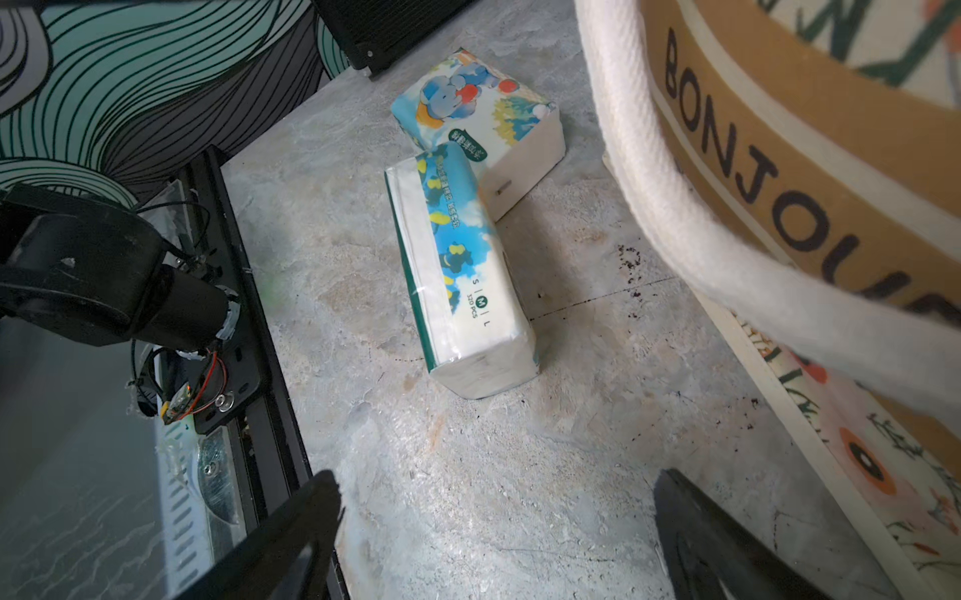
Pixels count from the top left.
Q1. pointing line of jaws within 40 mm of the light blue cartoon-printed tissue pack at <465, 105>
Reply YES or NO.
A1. NO

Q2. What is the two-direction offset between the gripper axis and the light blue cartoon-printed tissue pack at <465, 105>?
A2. left: 2.3 cm / up: 9.6 cm

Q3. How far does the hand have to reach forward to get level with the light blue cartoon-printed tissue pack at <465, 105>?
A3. 26.7 cm

